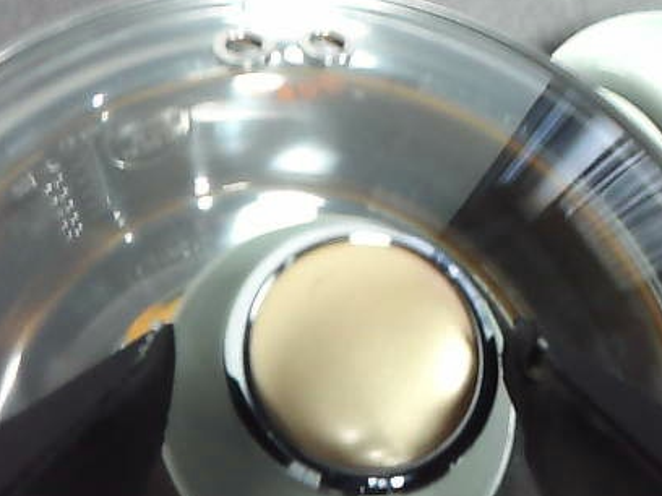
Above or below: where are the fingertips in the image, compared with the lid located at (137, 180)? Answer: The fingertips appear below the lid located at (137, 180) in the image.
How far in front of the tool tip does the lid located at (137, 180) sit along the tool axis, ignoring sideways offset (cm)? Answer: 9.9 cm in the pointing direction.
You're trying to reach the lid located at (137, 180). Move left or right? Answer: Left, no doubt.
